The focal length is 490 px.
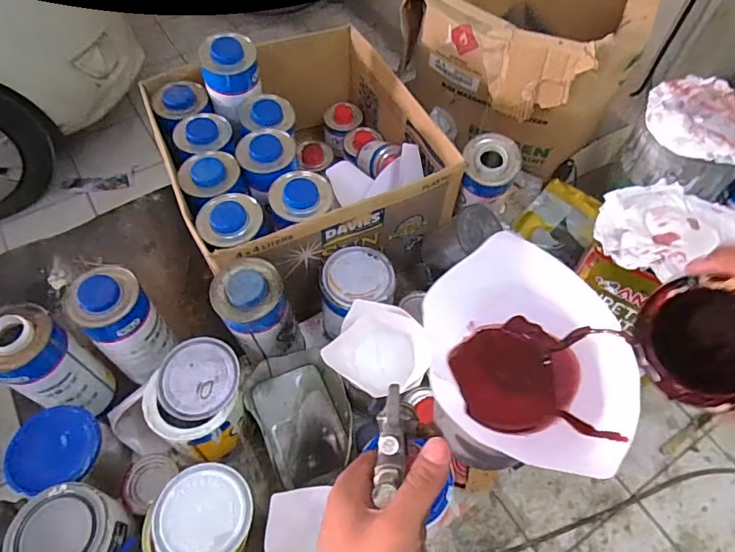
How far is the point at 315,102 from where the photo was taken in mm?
975

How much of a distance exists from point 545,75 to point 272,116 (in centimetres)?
41.8

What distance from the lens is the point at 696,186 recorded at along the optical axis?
754mm

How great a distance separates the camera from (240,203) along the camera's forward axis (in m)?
0.634

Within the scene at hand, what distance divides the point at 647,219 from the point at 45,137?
1.974m

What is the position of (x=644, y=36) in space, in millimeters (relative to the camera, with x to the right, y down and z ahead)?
(443, -384, 790)

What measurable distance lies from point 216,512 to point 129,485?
15.4 centimetres

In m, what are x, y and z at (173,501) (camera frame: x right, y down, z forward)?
(-0.193, 0.224, 0.492)

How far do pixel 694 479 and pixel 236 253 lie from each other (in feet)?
4.715

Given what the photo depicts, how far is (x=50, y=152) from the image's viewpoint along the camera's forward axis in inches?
72.39

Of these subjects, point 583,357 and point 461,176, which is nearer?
point 583,357

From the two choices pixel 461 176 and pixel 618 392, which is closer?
pixel 618 392

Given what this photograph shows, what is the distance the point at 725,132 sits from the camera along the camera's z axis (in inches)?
27.19

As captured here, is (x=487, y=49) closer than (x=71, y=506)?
No

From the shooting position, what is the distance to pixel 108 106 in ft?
6.276

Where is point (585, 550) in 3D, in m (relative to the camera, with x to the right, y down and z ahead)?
(0.560, 0.704, 1.267)

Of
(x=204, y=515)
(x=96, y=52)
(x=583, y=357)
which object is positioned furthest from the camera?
(x=96, y=52)

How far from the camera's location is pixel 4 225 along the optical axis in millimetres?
1932

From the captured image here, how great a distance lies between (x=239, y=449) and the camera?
0.666 meters

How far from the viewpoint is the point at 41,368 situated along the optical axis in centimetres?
57.2

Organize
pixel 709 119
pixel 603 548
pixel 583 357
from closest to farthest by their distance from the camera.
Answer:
pixel 583 357, pixel 709 119, pixel 603 548

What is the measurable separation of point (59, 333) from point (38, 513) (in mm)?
194

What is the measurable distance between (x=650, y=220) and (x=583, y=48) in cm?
29.1
